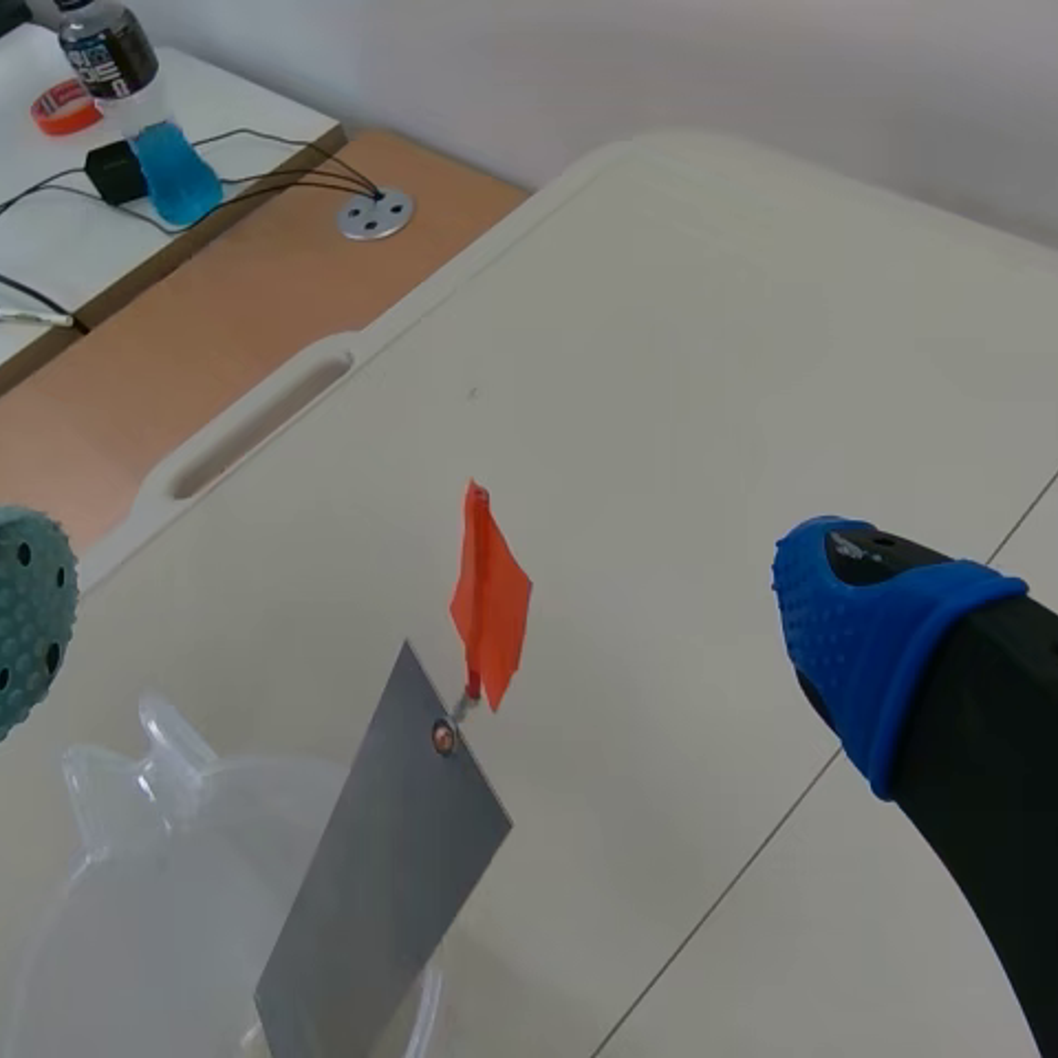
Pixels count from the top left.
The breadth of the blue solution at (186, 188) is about 57 millimeters.
